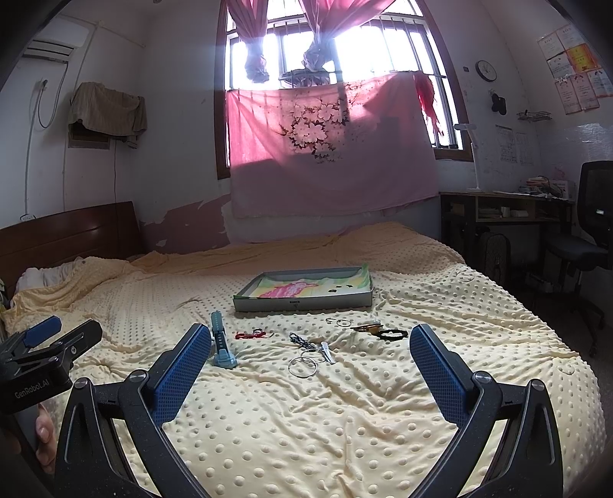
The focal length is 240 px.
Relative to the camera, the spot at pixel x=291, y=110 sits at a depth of 1.32 meters.
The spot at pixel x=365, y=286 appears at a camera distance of 0.63 meters.
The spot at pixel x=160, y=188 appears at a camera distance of 1.54 meters.
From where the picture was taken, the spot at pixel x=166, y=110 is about 1.36 meters away.
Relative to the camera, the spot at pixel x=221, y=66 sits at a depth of 1.24 meters.
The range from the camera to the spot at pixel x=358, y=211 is 1.40 meters.
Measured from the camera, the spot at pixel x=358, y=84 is 1.21 meters away.
